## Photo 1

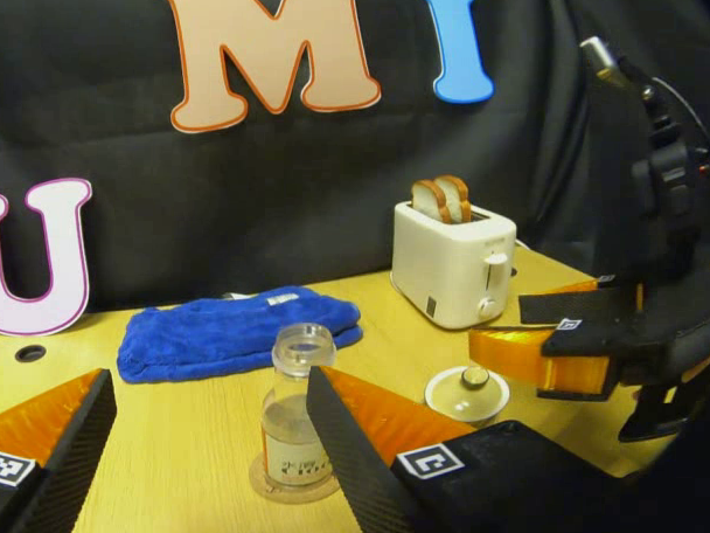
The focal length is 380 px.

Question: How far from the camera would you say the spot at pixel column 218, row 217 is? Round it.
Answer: The camera depth at the spot at pixel column 218, row 217 is 54 cm.

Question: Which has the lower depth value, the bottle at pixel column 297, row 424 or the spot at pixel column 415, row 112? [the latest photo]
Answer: Out of the bottle at pixel column 297, row 424 and the spot at pixel column 415, row 112, closest to the camera is the bottle at pixel column 297, row 424.

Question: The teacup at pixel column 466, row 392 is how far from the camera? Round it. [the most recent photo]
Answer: Along the camera's viewing axis, the teacup at pixel column 466, row 392 is 34 cm out.

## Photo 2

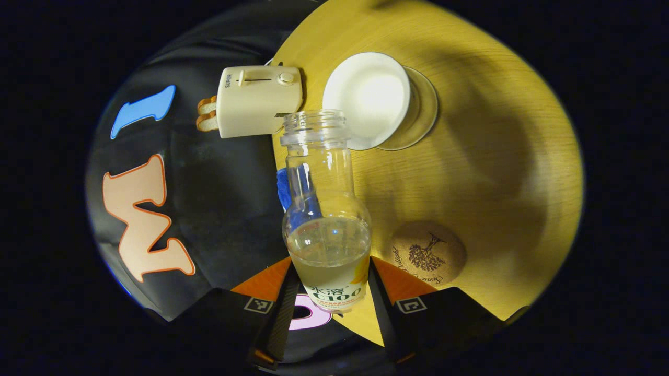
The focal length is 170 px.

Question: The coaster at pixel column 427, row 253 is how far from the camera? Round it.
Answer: The camera is separated from the coaster at pixel column 427, row 253 by 13 cm.

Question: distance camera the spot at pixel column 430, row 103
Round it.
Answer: The spot at pixel column 430, row 103 lies at roughly 10 cm from the camera.

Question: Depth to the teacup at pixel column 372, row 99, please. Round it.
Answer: The range from the camera to the teacup at pixel column 372, row 99 is 12 cm.

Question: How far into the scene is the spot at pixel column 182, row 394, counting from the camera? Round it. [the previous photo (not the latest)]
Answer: The z-distance from the camera to the spot at pixel column 182, row 394 is 38 cm.

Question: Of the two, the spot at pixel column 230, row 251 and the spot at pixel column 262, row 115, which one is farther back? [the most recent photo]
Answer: Of the spot at pixel column 230, row 251 and the spot at pixel column 262, row 115, the one with the larger depth is the spot at pixel column 230, row 251.

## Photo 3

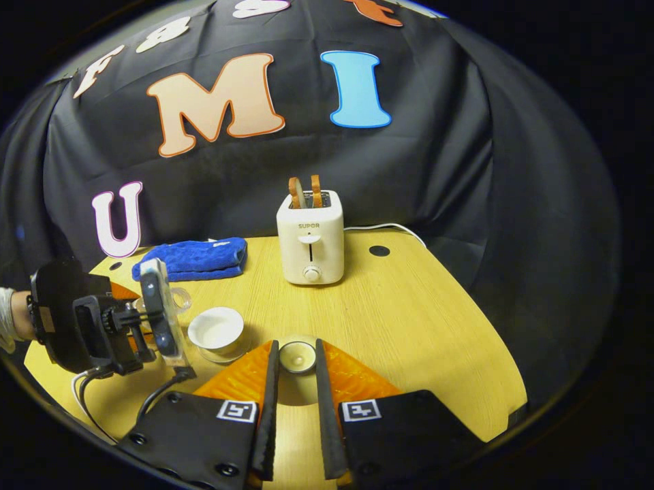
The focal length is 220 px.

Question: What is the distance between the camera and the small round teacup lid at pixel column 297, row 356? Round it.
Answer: In this image, the depth of the small round teacup lid at pixel column 297, row 356 is roughly 13 cm.

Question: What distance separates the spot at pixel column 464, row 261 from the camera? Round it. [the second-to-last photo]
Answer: The spot at pixel column 464, row 261 appears at a camera distance of 10 cm.

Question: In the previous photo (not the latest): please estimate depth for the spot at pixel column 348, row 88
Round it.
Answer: The camera is separated from the spot at pixel column 348, row 88 by 12 cm.

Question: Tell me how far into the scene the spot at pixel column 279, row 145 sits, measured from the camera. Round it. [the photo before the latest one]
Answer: Seen from the camera, the spot at pixel column 279, row 145 lies at a depth of 41 cm.

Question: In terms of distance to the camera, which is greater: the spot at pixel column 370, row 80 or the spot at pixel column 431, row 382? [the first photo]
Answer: Depth comparison of the spot at pixel column 370, row 80 and the spot at pixel column 431, row 382: the farther is the spot at pixel column 370, row 80.

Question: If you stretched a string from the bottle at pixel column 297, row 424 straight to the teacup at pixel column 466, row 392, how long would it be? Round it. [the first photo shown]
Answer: From the bottle at pixel column 297, row 424 to the teacup at pixel column 466, row 392 it is 20 cm.

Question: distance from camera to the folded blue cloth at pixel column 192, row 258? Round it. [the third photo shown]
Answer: The z-distance from the camera to the folded blue cloth at pixel column 192, row 258 is 50 cm.

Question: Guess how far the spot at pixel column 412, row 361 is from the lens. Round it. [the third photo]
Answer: Seen from the camera, the spot at pixel column 412, row 361 lies at a depth of 25 cm.

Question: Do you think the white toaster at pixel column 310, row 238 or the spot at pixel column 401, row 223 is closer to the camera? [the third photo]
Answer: Depth-wise, of the white toaster at pixel column 310, row 238 and the spot at pixel column 401, row 223, the nearer is the white toaster at pixel column 310, row 238.

